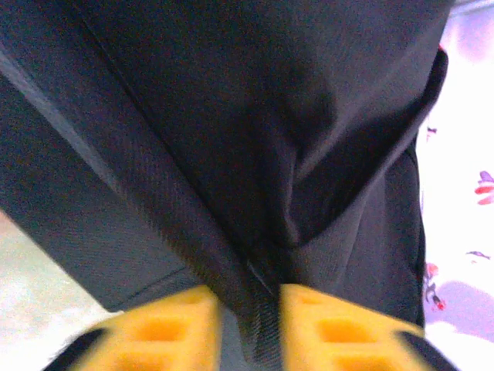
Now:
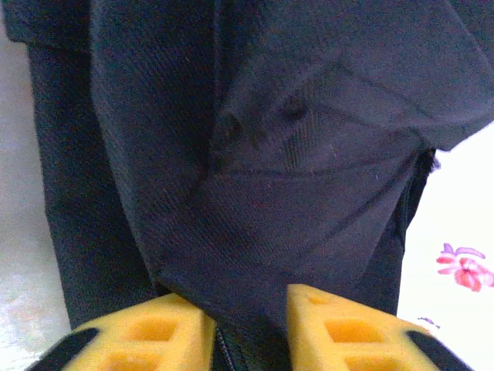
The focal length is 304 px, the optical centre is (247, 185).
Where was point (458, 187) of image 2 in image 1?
[485, 109]
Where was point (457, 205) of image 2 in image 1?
[487, 129]
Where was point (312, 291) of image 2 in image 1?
on the gripper
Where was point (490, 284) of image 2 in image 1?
out of view
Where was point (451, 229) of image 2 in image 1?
[484, 156]
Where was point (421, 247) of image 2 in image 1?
[456, 182]
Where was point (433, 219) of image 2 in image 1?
[463, 150]
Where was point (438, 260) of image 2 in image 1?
[476, 191]
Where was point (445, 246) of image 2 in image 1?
[482, 175]
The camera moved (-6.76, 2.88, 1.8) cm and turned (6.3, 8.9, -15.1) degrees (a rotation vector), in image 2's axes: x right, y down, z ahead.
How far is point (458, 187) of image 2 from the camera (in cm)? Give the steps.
Match in image 1: (485, 109)
Lens distortion: small
Without the rotation = (485, 109) rotated by (-6.3, -8.9, 15.1) degrees = (421, 200)
Shift in x = 421 - 458 = -37 px
Pixels from centre = 421 - 247 = 174 px
Depth = (focal length · move right - pixels from centre · move ahead) / shift = (304 · (-6.76) - 174 · 1.8) / (-37) = (-2055.04 - 313.2) / (-37) = -2368.24 / (-37) = 64.0 cm
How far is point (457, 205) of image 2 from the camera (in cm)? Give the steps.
Match in image 1: (487, 129)
Lens distortion: small
Without the rotation = (487, 129) rotated by (-6.3, -8.9, 15.1) degrees = (419, 218)
Shift in x = 419 - 457 = -38 px
Pixels from centre = 419 - 247 = 172 px
Depth = (focal length · move right - pixels from centre · move ahead) / shift = (304 · (-6.76) - 172 · 1.8) / (-38) = (-2055.04 - 309.6) / (-38) = -2364.64 / (-38) = 62.2 cm
